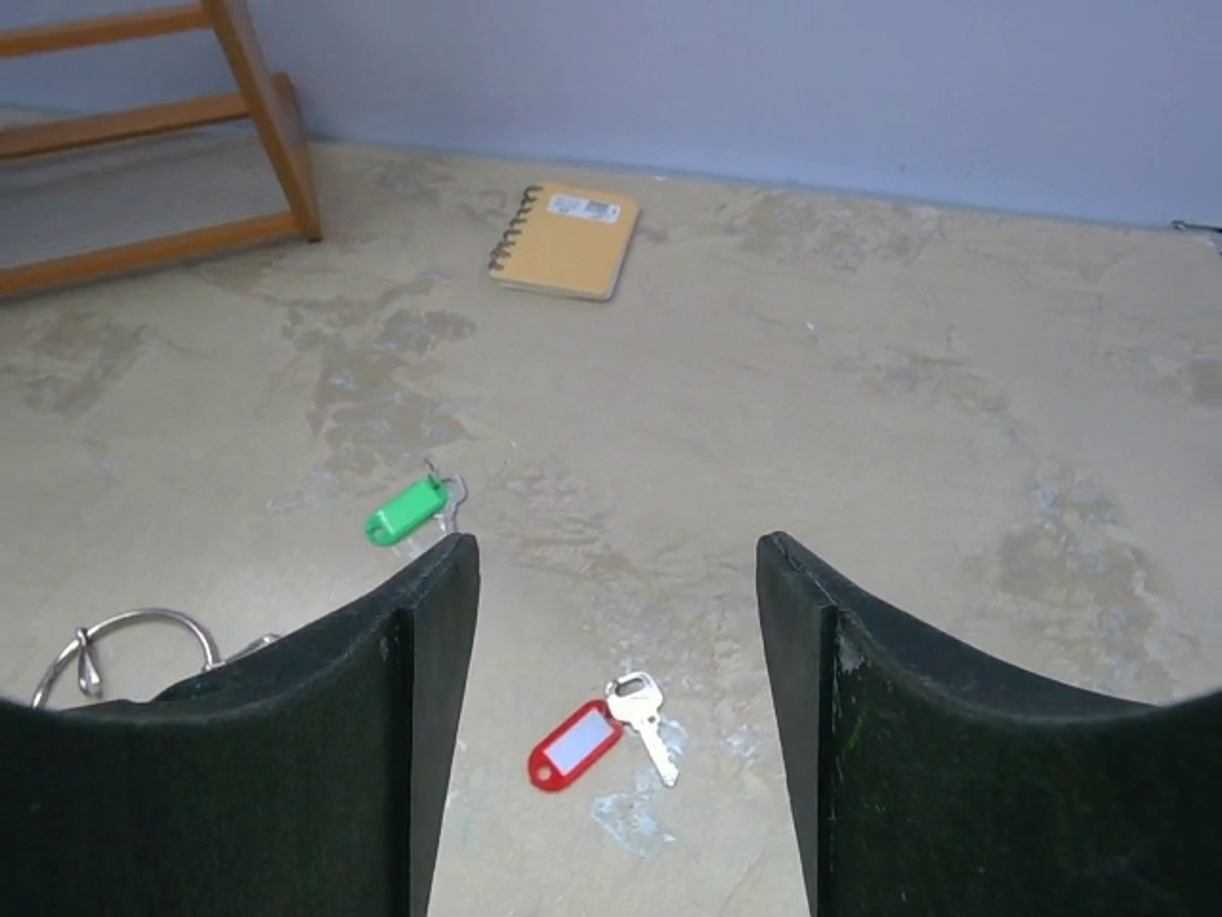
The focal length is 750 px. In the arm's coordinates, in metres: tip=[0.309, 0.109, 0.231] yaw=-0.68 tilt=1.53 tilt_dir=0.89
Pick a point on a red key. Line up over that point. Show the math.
Red key: at (579, 742)
Spot straight below the gripper: (632, 804)
Error right in the image ≈ -0.024 m
Error up in the image ≈ 0.025 m
Image right, in the arm's axes = (cos(yaw), sin(yaw)) = (cos(-0.68), sin(-0.68)) = (0.778, -0.629)
Image up, in the arm's axes = (-sin(yaw), cos(yaw)) = (0.629, 0.778)
Move = error right · image right + error up · image up = -0.024 · (0.778, -0.629) + 0.025 · (0.629, 0.778) = (-0.003, 0.035) m
Goal = tip + move = (0.309, 0.109) + (-0.003, 0.035) = (0.306, 0.144) m
Length of the move = √((-0.003)² + 0.035²) = 0.035 m
Lined up to begin with (within 0.02 m)? 0.035 ≥ 0.02, so no
